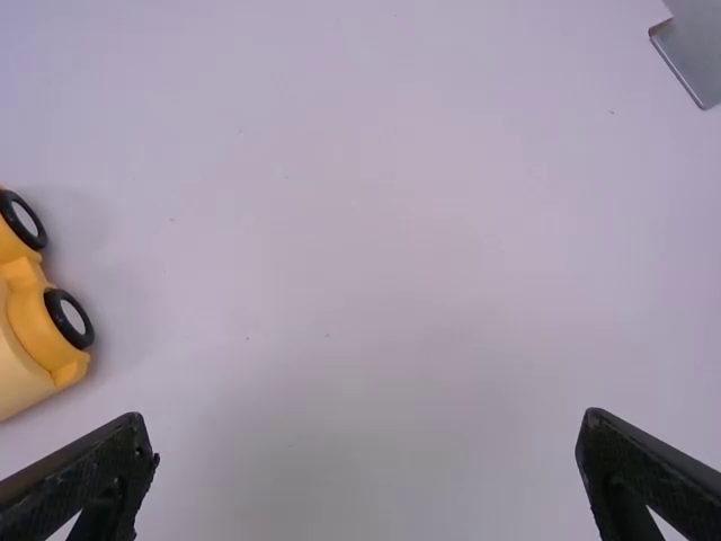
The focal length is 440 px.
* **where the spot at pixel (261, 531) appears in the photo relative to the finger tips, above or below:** below
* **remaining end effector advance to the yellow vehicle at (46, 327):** 0.06m
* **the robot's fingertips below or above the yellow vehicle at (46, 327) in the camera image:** below
